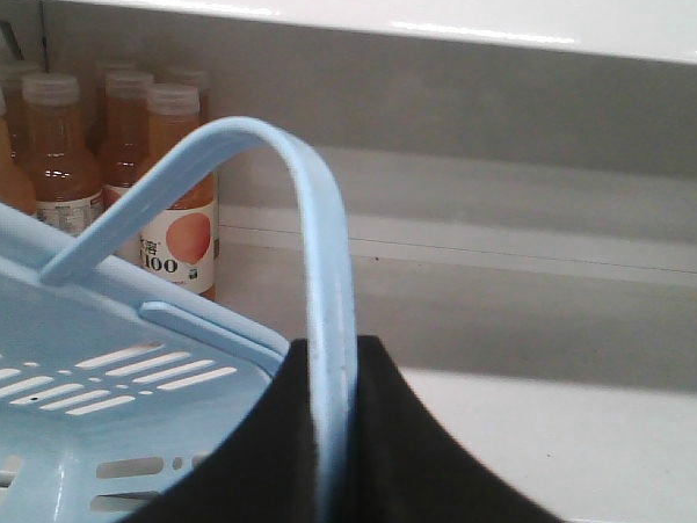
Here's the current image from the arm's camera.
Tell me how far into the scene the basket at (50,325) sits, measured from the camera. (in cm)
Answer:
18.7
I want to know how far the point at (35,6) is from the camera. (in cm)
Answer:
50.0
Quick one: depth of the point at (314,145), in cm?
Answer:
61.9
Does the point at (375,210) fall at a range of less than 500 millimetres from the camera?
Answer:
nope
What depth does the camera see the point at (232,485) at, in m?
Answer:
0.067
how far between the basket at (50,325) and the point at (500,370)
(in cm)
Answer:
37.8
